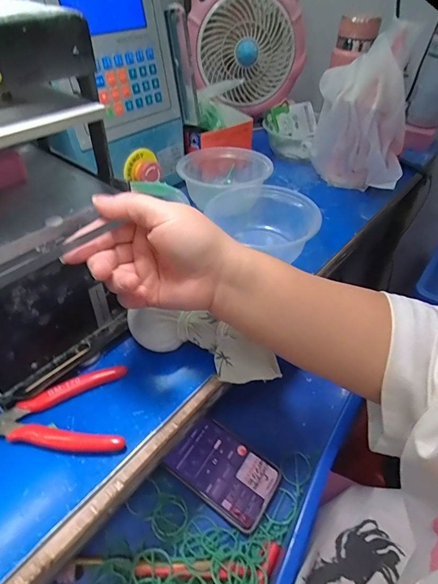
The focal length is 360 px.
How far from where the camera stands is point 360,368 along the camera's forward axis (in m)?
0.286

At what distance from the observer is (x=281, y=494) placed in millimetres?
404

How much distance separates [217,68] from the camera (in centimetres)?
69.9

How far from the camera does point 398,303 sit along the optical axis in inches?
11.67

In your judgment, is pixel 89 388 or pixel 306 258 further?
pixel 306 258

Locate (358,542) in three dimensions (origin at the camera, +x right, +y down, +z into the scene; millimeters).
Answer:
(133, 240, 346)

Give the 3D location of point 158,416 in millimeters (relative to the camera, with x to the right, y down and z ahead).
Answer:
(-51, 107, 309)

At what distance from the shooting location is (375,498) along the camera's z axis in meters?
0.400

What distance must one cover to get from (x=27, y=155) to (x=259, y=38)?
0.544 meters

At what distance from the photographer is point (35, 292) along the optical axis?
0.906 ft

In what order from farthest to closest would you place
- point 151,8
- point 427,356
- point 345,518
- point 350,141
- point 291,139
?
point 291,139
point 350,141
point 151,8
point 345,518
point 427,356

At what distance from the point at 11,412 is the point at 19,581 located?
0.120 meters

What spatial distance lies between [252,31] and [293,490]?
741mm

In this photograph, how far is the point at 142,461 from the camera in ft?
0.942

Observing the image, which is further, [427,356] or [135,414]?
[135,414]

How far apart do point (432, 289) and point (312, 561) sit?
2.443ft

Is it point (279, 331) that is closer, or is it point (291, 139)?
point (279, 331)

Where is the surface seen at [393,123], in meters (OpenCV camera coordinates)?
(0.232, -0.224, 0.482)

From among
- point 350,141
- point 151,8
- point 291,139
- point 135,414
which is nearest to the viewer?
point 135,414

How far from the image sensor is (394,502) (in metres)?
0.391

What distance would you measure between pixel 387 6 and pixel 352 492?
854 millimetres

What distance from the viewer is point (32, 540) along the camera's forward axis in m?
0.243

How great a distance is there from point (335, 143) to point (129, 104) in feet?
1.000
